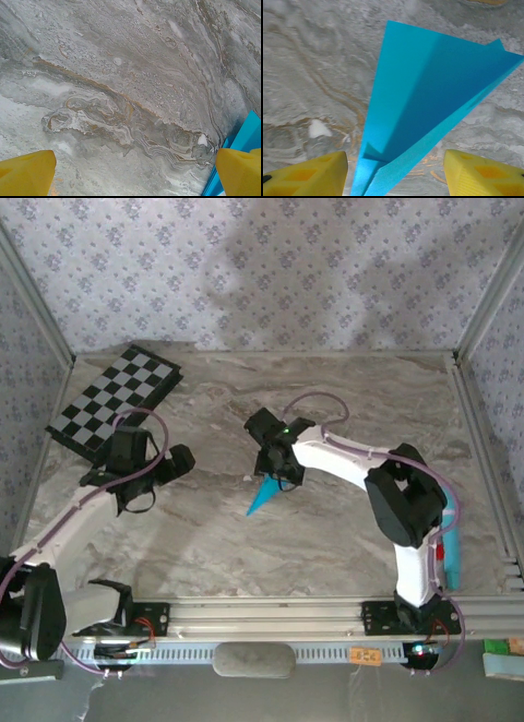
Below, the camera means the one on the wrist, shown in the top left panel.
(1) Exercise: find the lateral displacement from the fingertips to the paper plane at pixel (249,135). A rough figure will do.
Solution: 201mm to the right
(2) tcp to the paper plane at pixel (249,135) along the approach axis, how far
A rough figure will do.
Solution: 154mm
